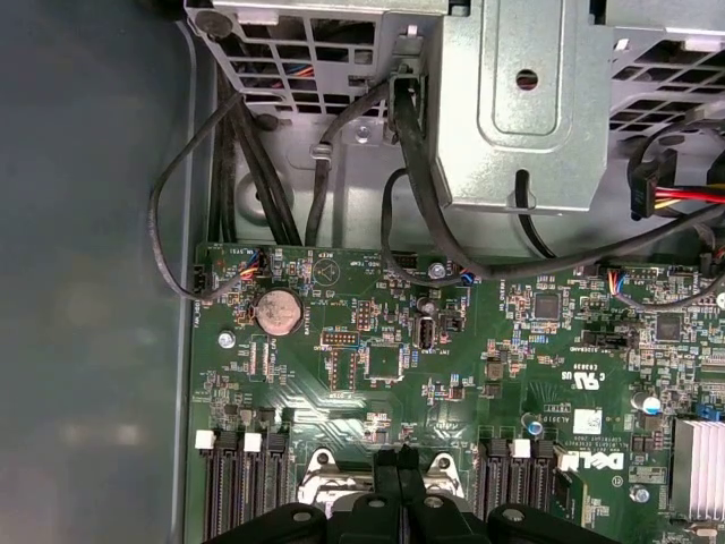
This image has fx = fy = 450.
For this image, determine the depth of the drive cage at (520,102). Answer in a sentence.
In this image, the depth of the drive cage at (520,102) is roughly 123 millimetres.

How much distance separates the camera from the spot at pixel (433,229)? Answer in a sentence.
The image puts the spot at pixel (433,229) at a depth of 143 millimetres.

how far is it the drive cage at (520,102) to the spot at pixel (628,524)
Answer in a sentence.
The segment joining the drive cage at (520,102) and the spot at pixel (628,524) has a length of 202 millimetres.

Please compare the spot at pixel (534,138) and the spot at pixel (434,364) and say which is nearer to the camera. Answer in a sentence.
Of the two, the spot at pixel (534,138) and the spot at pixel (434,364), the one nearest the camera is the spot at pixel (534,138).

